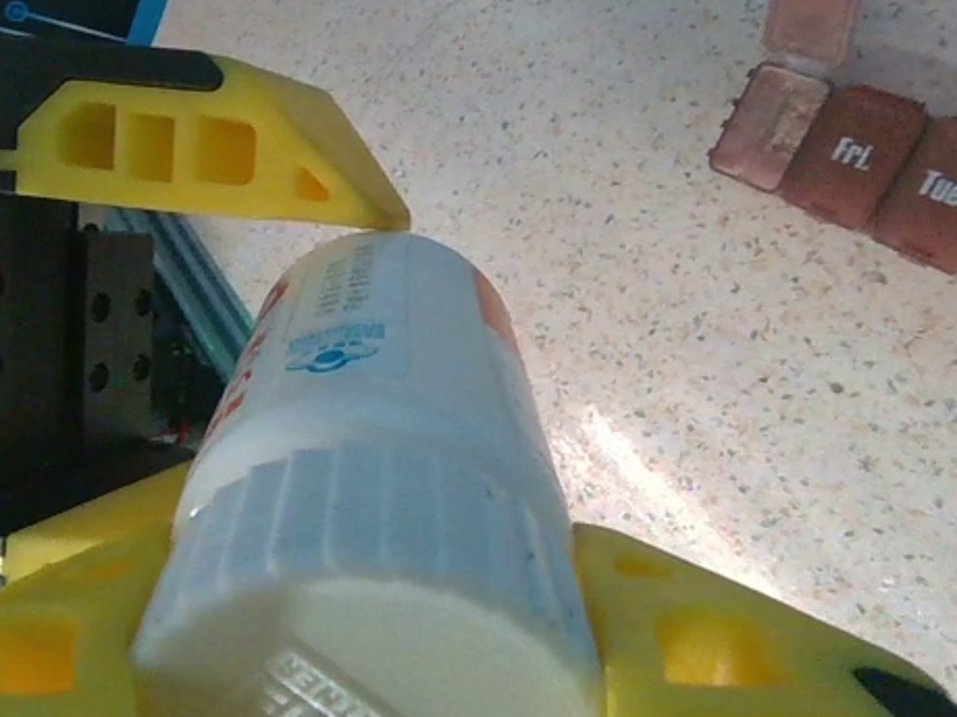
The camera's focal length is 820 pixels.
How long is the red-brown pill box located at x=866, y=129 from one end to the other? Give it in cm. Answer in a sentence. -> At its longest, the red-brown pill box located at x=866, y=129 measures roughly 3.9cm.
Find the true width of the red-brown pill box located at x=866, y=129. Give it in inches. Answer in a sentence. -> Side to side, the width of the red-brown pill box located at x=866, y=129 is about 1.1in.
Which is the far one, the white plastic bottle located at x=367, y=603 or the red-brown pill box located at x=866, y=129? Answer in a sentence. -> Of the white plastic bottle located at x=367, y=603 and the red-brown pill box located at x=866, y=129, the one with the larger depth is the red-brown pill box.
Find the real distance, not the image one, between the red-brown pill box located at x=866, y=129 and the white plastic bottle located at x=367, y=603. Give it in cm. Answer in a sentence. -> Going straight from the red-brown pill box located at x=866, y=129 to the white plastic bottle located at x=367, y=603 covers 23.8cm.
